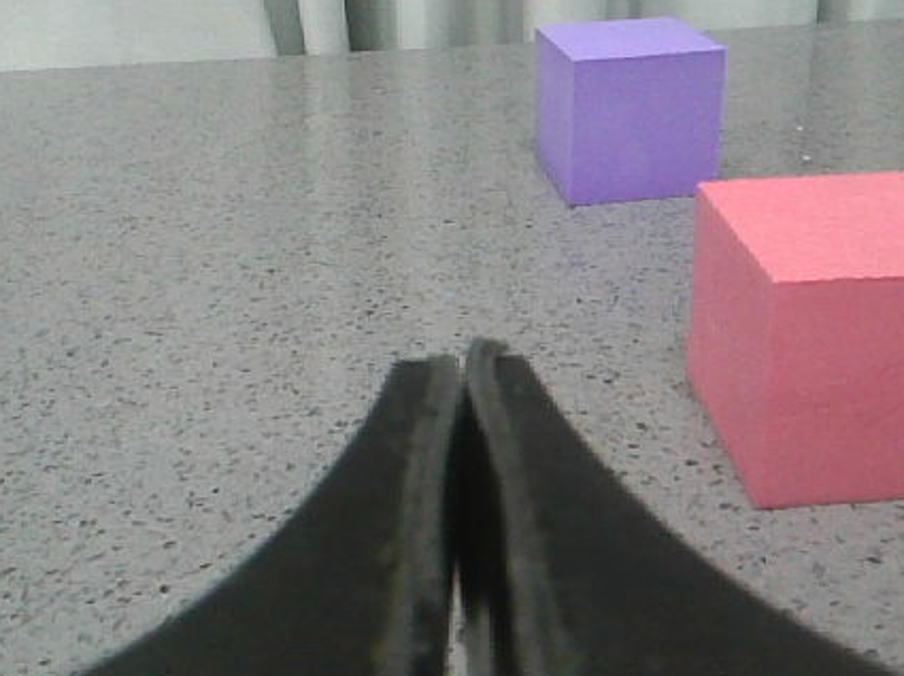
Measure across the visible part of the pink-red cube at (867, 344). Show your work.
True size: about 8.0 cm
Opposite edges: (859, 175), (875, 498)
Size in pixels = sqrt((875 - 859)^2 + (498 - 175)^2) = 323 px
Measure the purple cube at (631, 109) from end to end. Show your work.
True size: about 7.5 cm
Opposite edges: (538, 112), (721, 108)
Size in pixels = sqrt((721 - 538)^2 + (112 - 108)^2) = 183 px
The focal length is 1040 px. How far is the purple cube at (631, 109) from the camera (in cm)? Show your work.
Depth = focal length * true size / size in pixels = 1040 * 7.5 / 183 = 42.6 cm
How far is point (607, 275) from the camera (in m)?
0.354
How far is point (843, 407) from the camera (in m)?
0.233
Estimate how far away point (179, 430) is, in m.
0.278
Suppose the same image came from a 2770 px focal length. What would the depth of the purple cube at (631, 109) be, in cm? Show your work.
Depth = focal length * true size / size in pixels = 2770 * 7.5 / 183 = 113.5 cm
